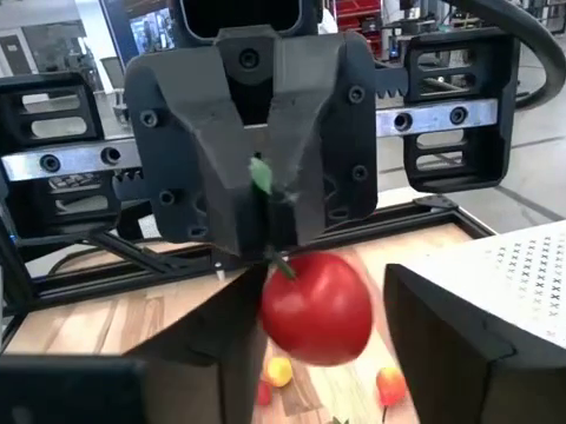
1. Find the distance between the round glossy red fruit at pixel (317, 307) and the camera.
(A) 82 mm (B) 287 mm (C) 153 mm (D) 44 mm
A
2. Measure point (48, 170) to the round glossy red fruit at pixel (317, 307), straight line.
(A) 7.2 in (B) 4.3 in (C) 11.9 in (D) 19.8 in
B
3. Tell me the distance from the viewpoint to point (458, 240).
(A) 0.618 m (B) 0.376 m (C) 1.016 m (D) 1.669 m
A
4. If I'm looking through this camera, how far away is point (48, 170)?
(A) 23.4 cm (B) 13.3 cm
B
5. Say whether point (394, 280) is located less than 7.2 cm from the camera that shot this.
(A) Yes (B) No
B
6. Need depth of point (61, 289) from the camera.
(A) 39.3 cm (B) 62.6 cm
B
